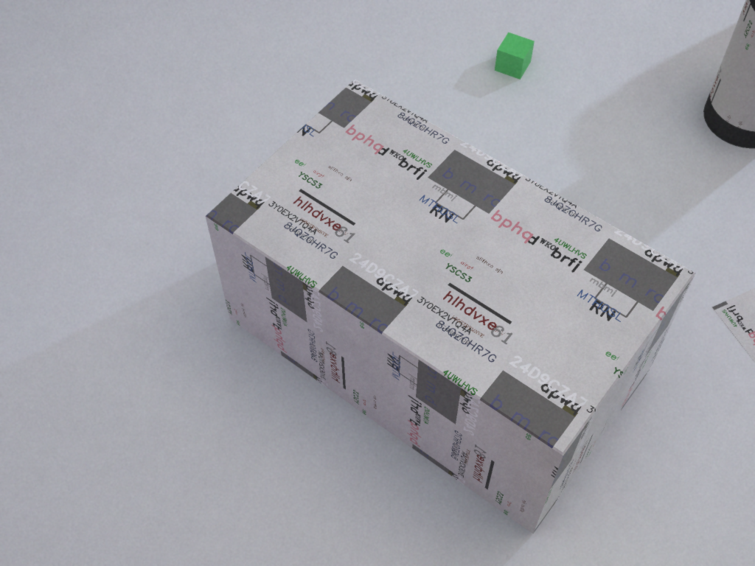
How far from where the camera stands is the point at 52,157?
0.60 metres

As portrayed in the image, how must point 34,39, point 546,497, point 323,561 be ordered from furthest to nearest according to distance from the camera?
point 34,39 → point 323,561 → point 546,497

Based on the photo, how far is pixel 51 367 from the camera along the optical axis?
52.2 centimetres

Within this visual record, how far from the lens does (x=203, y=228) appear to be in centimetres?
57.2

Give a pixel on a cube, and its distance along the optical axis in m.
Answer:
(514, 55), 0.623 m

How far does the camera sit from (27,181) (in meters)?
0.59

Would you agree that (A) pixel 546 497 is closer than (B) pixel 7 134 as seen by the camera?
Yes

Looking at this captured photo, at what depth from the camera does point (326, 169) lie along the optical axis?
18.71 inches

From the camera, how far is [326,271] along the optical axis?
1.455ft

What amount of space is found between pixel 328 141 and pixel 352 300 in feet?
0.30

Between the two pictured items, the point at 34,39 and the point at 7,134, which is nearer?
the point at 7,134

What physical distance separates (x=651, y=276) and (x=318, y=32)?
0.32 m

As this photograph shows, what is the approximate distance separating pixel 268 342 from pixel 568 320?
6.67 inches

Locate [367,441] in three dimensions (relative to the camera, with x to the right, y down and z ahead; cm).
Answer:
(-0.5, 7.9, 49.9)

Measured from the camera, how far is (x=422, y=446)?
0.49 meters

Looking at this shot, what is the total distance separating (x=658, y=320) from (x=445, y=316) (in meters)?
0.09

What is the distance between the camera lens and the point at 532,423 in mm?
403

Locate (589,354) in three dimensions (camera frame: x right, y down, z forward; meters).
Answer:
(0.089, 0.030, 0.420)
